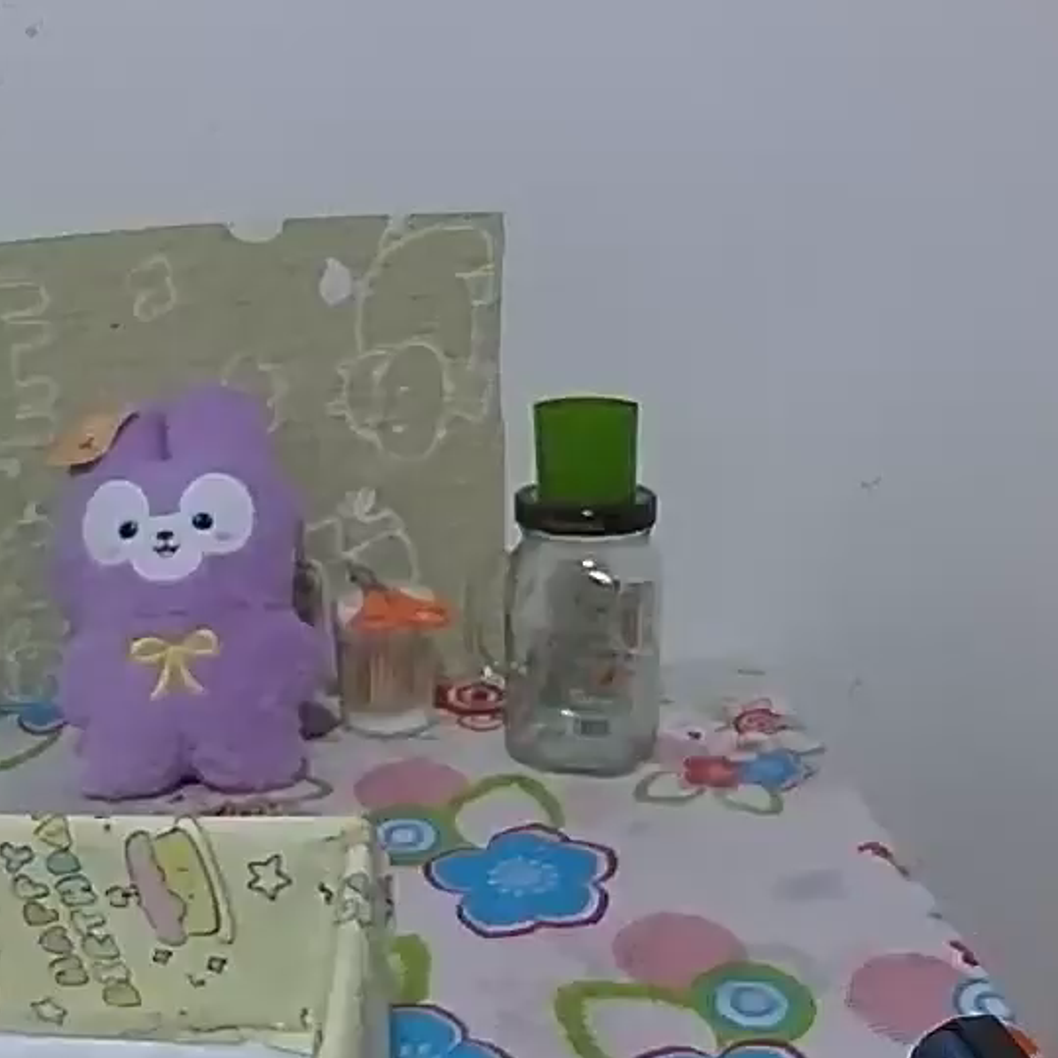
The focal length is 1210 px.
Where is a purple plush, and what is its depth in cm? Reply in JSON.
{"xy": [195, 658], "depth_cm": 60.6}
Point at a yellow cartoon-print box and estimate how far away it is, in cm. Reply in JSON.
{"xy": [140, 1013], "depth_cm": 40.7}
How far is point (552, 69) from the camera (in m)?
0.63
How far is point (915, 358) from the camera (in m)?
0.69
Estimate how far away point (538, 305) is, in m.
0.68
